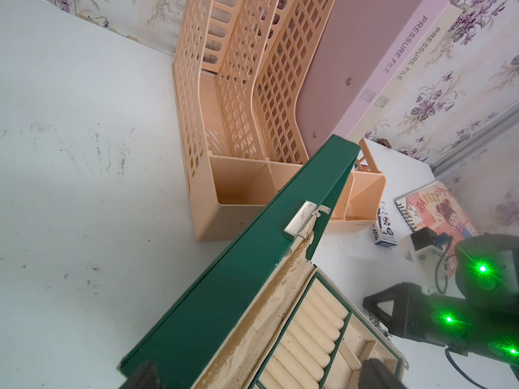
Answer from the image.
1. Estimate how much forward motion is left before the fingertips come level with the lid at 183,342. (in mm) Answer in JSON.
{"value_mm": 20}
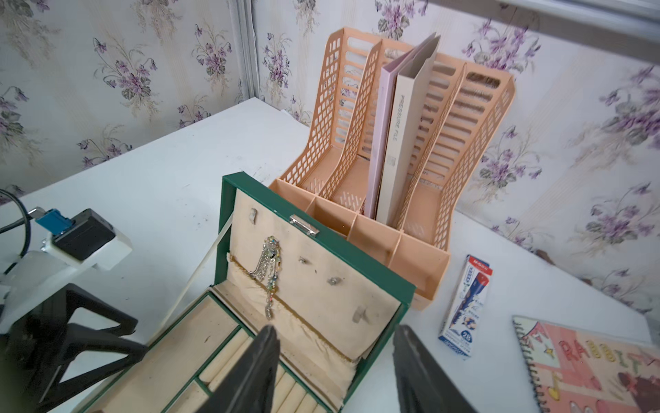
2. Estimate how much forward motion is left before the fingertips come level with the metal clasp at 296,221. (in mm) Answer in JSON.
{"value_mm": 136}
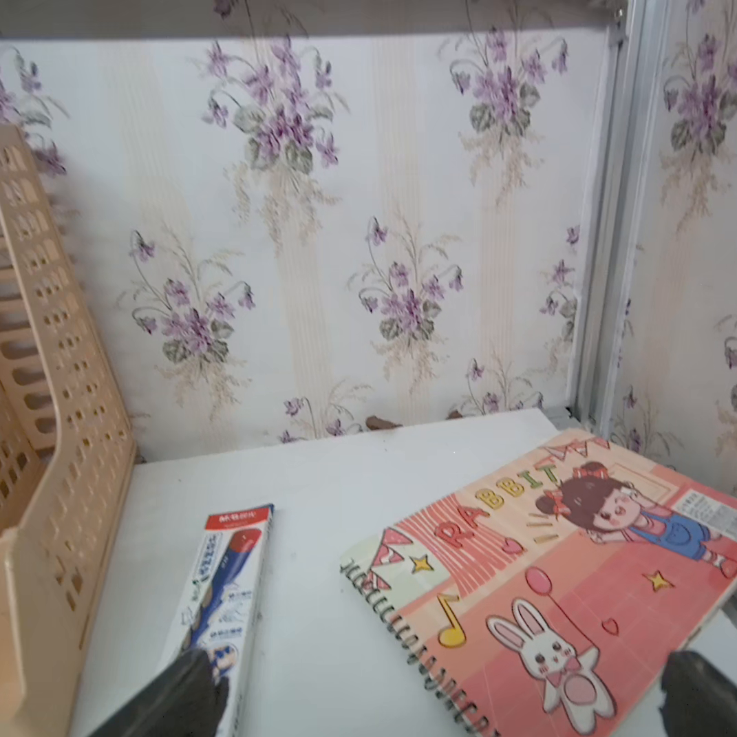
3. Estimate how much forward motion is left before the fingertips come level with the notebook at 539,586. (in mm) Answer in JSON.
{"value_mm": 166}
